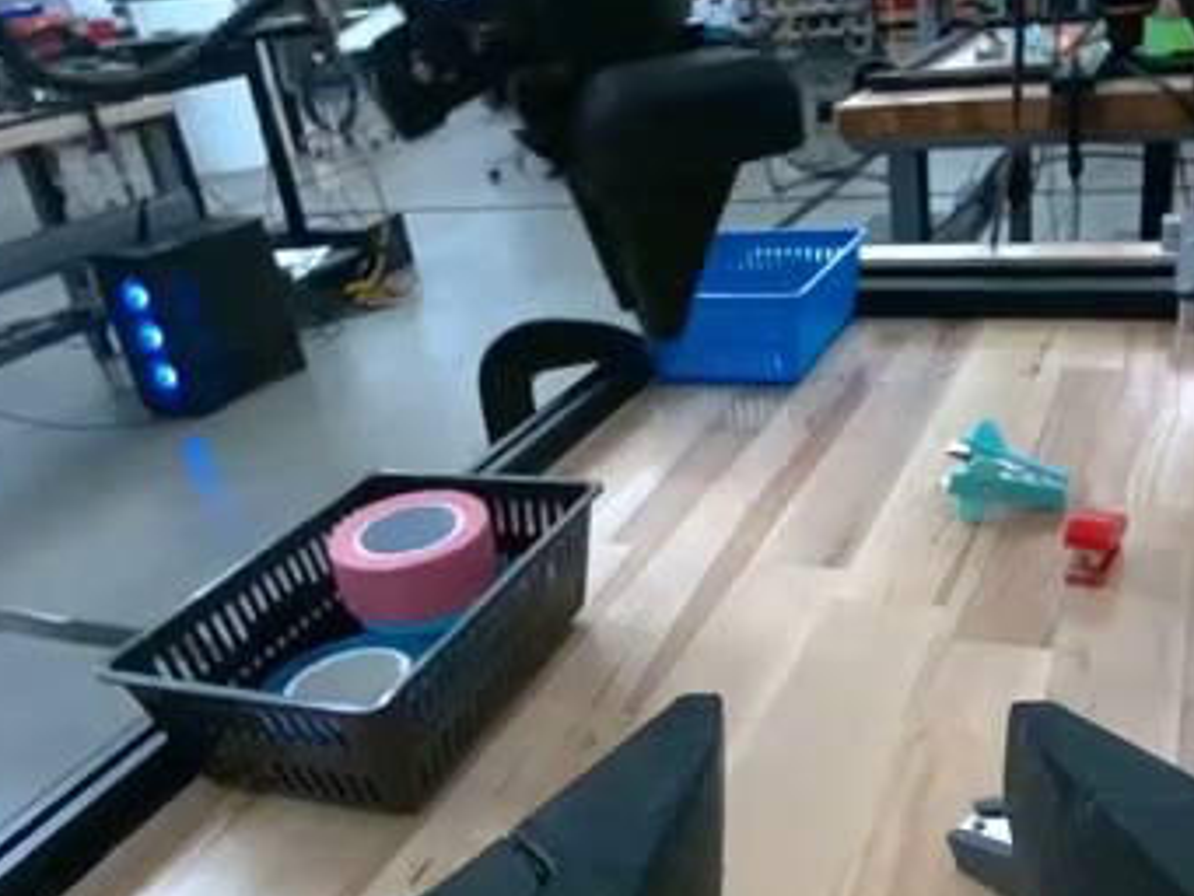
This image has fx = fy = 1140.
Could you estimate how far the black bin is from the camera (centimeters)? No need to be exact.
35 centimetres
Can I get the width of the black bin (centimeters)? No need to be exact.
17 centimetres
